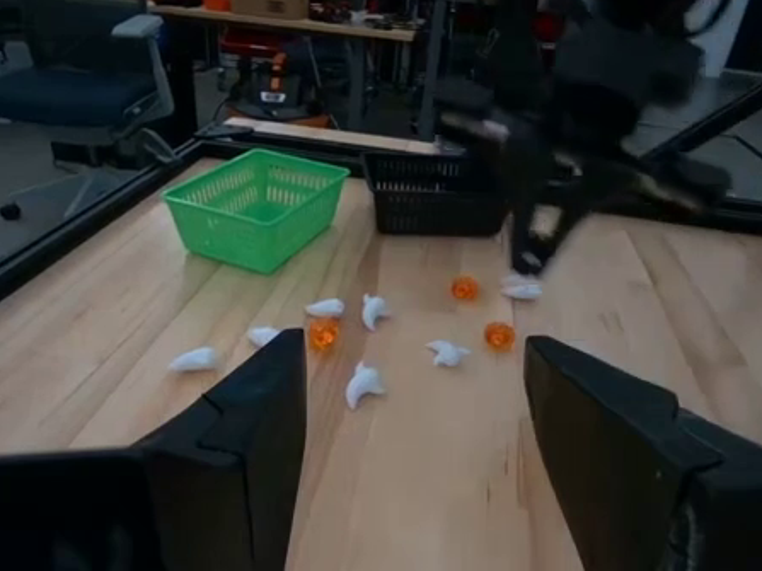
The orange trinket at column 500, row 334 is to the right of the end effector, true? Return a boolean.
True
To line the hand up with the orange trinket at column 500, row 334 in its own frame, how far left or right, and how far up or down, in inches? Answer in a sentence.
Aligning the claw with the orange trinket at column 500, row 334 in the end effector's frame takes 2.7 inches right and 5.4 inches down.
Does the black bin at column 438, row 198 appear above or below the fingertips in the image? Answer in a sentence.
The black bin at column 438, row 198 appears above the fingertips in the image.
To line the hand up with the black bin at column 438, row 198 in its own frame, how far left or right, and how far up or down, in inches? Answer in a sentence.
To line the gripper up with the black bin at column 438, row 198 in its own frame, it should move 1.2 inches right and 2.6 inches down.
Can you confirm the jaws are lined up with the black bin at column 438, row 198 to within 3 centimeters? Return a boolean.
False
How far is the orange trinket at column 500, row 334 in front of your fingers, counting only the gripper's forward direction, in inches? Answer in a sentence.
Along the gripper's pointing direction, the orange trinket at column 500, row 334 lies ahead of the fingertips by 11.3 inches.
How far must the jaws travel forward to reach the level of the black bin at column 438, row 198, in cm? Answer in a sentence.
Along where the gripper points, the separation between its tips and the black bin at column 438, row 198 is 43.9 centimeters.
